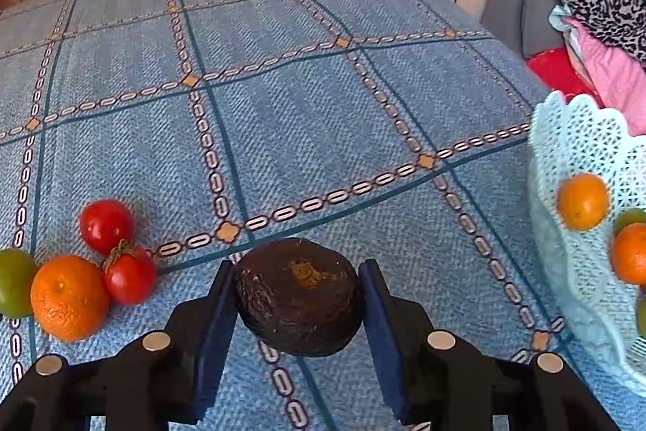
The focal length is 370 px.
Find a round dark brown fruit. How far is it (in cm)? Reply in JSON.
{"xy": [300, 298], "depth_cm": 10.4}
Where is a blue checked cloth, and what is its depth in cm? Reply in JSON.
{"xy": [324, 98], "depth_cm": 25.8}
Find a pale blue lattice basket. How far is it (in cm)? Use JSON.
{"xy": [576, 137], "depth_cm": 21.1}
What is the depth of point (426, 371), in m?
0.071
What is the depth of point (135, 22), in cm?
31.6
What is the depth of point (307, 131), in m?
0.239
